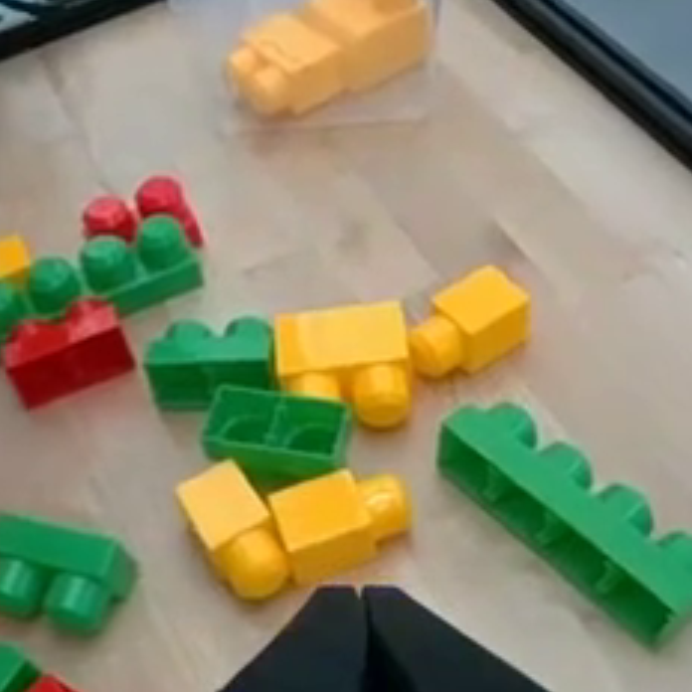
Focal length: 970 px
Query: Suppose a calibration error shifted a marker from the yellow block seen at (478,326) to the green block seen at (642,577). In which direction is the shift, left or right?
1. left
2. right
Result: 2. right
Query: After spinning the image half a turn, is the green block seen at (642,577) on the right-hand side?
1. no
2. yes
Result: 1. no
Query: Suppose the yellow block seen at (478,326) gets bumped leftward in the photo. Does that move it toward the centre?
1. no
2. yes
Result: 2. yes
